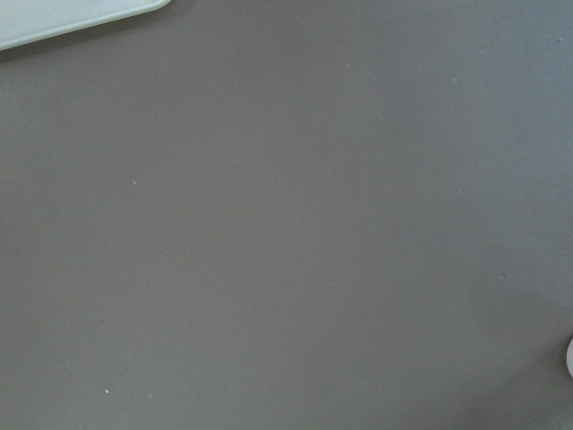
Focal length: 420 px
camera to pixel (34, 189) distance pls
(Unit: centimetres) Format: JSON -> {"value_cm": 36.0}
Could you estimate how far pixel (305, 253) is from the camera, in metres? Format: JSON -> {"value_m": 0.363}
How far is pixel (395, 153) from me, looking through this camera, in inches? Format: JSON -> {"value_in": 14.3}
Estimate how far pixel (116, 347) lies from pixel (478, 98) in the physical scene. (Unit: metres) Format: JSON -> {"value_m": 0.383}
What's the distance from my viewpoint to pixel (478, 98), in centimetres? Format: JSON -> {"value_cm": 36.5}
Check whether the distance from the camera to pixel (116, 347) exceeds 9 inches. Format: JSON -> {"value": true}
